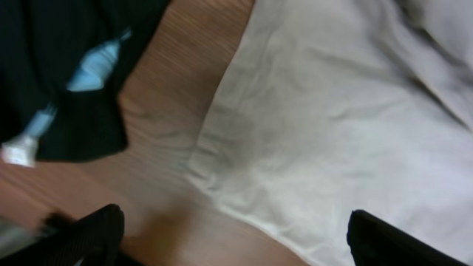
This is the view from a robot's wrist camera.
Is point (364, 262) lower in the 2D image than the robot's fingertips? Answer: yes
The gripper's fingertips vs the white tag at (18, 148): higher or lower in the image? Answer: lower
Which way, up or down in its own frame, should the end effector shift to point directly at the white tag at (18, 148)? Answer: down
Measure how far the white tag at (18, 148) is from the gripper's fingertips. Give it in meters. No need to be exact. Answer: 0.34
